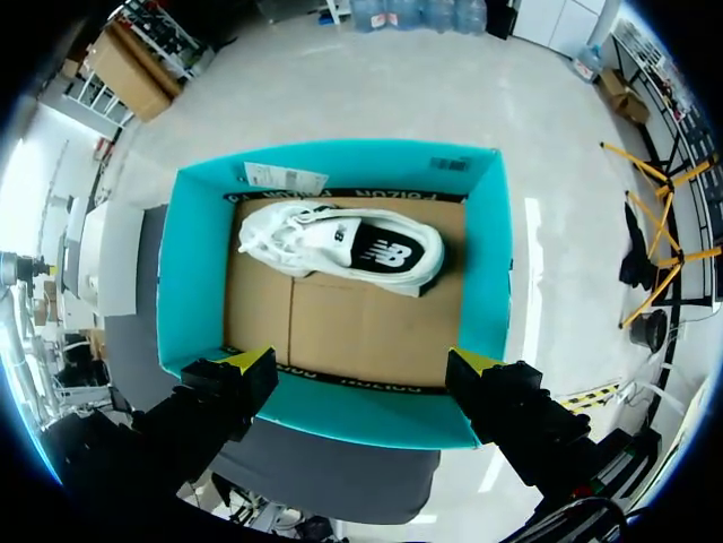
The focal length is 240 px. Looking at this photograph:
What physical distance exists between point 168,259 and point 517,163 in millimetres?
1502

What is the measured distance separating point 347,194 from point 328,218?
0.093 meters

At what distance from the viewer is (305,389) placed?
273 mm

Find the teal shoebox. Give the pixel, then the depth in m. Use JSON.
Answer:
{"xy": [182, 283], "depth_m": 0.276}

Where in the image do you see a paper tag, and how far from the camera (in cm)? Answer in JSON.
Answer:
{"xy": [282, 177], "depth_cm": 28.5}

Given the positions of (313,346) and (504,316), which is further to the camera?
(313,346)

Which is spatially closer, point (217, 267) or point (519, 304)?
point (217, 267)

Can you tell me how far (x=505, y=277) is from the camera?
0.575 ft

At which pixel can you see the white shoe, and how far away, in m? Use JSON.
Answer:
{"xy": [339, 246], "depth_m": 0.247}

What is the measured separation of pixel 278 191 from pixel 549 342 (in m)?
1.363

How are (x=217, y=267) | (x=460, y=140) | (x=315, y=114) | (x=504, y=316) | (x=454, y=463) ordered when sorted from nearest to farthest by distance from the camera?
(x=504, y=316) → (x=217, y=267) → (x=454, y=463) → (x=460, y=140) → (x=315, y=114)

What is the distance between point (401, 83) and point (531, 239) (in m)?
1.234

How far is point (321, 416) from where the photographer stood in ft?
0.691

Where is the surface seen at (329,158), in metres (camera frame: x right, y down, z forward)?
(-0.037, -0.116, 0.238)

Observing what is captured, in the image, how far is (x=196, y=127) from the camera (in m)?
1.501

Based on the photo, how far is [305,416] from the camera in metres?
0.206

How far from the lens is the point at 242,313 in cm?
36.7

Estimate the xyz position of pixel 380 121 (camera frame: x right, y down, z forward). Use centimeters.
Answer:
(9.7, -83.8, 119.8)

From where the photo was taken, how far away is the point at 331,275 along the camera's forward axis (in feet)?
1.146

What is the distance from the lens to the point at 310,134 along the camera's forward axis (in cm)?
126.2

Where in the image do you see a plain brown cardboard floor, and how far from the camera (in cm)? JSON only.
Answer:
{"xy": [339, 328], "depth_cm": 34.0}
